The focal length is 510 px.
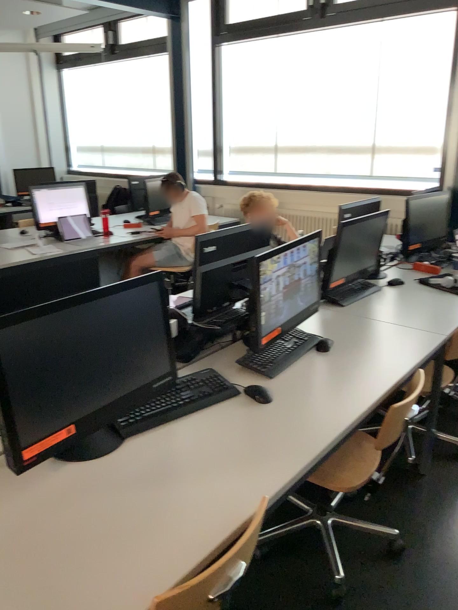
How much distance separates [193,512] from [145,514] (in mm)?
113

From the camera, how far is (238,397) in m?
1.77

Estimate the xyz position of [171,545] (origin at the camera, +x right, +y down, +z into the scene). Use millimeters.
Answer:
(-124, 544, 1117)

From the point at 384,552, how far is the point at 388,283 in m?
1.59

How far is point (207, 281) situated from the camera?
2254 mm

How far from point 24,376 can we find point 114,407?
1.18 feet

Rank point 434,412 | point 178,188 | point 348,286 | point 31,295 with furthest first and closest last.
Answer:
point 178,188 → point 348,286 → point 434,412 → point 31,295

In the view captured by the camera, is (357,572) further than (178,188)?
No

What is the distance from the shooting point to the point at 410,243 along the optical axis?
3.67 meters

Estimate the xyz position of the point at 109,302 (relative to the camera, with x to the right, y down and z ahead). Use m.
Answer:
(-0.34, 0.01, 1.45)

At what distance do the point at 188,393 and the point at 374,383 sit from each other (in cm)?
68

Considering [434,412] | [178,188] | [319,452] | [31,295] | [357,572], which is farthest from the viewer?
[178,188]

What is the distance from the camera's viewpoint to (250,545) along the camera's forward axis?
3.64 feet

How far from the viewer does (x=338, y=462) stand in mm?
1944

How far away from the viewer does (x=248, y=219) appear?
8.64 ft

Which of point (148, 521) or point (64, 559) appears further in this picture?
point (148, 521)

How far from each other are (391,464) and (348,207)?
4.59ft

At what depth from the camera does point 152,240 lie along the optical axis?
4.83 meters

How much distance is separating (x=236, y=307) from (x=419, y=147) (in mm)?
3367

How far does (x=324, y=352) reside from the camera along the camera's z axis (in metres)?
2.13

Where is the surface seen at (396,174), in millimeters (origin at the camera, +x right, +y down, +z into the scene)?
(1568, -1162, 4746)

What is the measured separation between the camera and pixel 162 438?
4.99ft

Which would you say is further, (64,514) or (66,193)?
(66,193)
